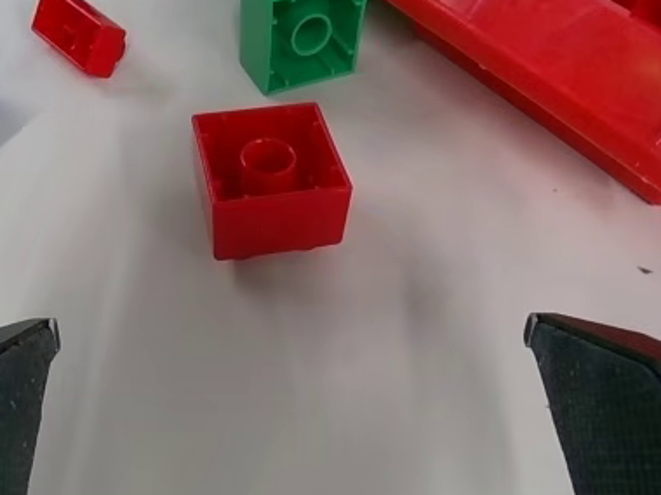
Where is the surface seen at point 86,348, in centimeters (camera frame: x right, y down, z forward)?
(-5.3, 2.2, 14.4)

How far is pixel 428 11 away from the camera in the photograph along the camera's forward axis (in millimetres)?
198

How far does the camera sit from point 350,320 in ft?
0.52

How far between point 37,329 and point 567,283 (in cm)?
12.6

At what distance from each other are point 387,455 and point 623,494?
0.06m

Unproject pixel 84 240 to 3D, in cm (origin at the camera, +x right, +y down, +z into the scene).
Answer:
(-6.0, -0.2, 16.3)

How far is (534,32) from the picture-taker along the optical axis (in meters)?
0.18

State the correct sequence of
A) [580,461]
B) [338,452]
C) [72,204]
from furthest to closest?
[72,204]
[338,452]
[580,461]

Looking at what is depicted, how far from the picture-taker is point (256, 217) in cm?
15.6

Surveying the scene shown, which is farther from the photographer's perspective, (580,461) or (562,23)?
(562,23)

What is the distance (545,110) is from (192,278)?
10.2 cm

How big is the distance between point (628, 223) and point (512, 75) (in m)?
0.05

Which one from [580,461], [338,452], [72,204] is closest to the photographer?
[580,461]

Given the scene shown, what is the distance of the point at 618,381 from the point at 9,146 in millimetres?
162

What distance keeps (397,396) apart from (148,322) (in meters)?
0.06

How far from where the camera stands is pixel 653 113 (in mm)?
170

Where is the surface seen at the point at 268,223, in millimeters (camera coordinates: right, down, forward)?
(-14, -5, 158)

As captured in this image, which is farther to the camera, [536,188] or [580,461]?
[536,188]

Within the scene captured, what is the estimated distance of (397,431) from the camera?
140 mm

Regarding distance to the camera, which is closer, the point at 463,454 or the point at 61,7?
the point at 463,454

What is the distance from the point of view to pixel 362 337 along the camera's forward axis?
0.15 meters

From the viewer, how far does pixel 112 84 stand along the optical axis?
20.3 cm

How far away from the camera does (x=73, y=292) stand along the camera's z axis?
0.502ft
